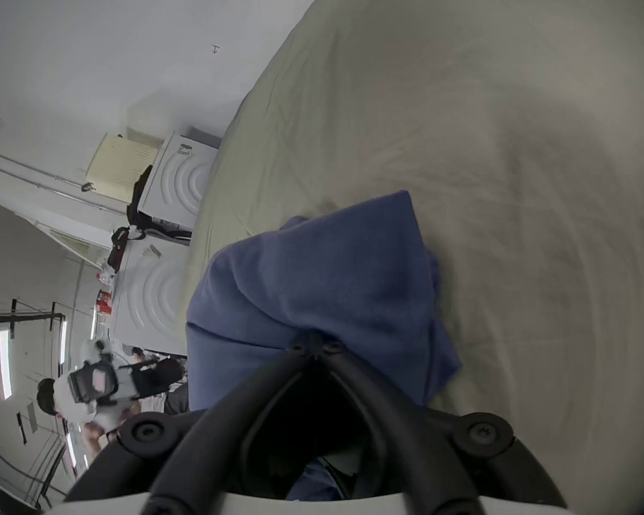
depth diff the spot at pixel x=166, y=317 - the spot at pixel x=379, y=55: 0.891 m
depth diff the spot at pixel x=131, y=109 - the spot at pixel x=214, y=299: 0.939 m
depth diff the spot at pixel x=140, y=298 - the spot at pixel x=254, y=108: 0.407 m
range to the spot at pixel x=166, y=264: 1.068 m
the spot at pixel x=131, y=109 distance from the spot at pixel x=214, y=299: 1.805 m
